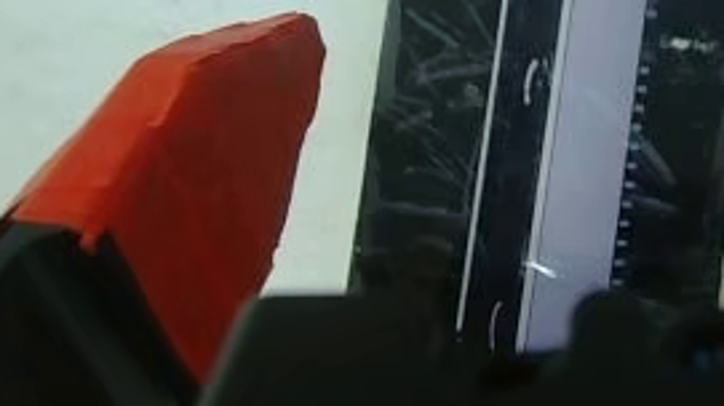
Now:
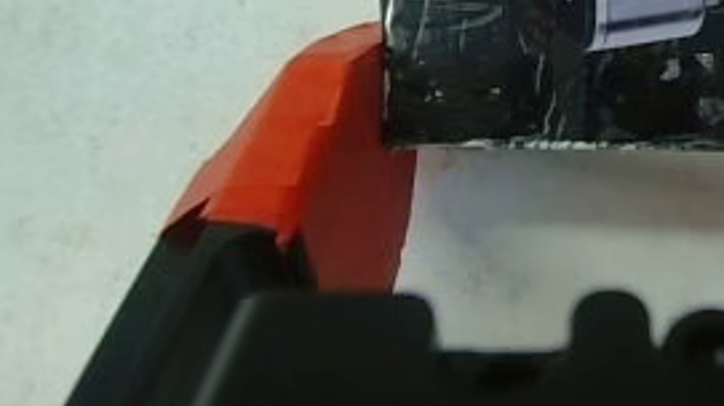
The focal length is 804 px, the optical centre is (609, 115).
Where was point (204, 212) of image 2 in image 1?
on the gripper
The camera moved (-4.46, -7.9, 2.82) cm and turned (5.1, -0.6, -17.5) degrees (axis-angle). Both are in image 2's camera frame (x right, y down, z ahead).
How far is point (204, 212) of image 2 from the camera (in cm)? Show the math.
In image 1: it moves with the camera, so can't triangulate
Estimated depth ≈ 7.7 cm
